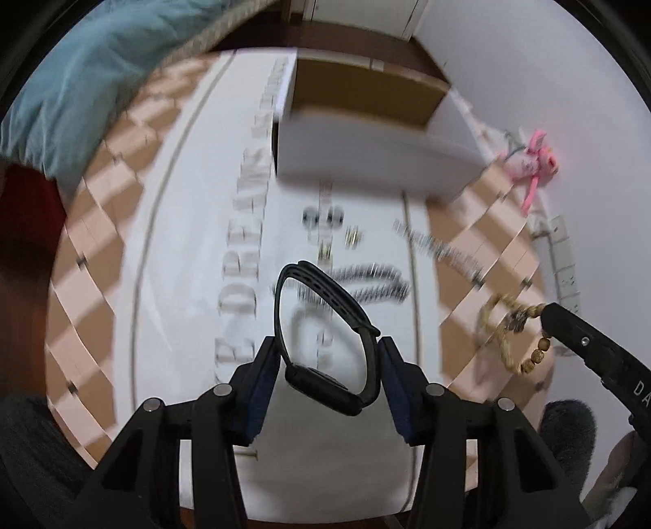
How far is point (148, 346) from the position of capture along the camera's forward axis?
5.77 inches

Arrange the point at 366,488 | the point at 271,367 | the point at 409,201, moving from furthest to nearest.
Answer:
the point at 409,201 → the point at 366,488 → the point at 271,367

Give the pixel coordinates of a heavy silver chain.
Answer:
(366, 285)

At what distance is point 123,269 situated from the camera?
15.6cm

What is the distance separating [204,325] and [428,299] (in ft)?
0.576

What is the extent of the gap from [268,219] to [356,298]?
0.092 metres

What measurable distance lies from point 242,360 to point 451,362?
16.7 centimetres

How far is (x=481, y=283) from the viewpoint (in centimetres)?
21.1

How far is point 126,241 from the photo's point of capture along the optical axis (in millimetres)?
162

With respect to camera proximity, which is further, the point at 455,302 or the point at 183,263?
the point at 455,302

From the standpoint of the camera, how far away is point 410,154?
6.71 inches

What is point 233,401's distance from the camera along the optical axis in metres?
0.071

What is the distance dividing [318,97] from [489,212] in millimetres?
235

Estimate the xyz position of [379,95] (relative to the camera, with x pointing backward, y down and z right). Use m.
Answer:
(-0.220, -0.202, 0.058)

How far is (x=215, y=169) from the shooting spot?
7.66 inches

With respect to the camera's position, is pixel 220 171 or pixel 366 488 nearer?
pixel 366 488

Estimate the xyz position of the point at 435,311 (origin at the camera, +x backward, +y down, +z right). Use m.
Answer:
(-0.194, 0.029, 0.091)

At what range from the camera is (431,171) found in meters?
0.189

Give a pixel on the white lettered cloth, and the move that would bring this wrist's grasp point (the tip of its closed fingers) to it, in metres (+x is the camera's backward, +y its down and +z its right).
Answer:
[203,265], offset (-0.041, -0.044, -0.093)
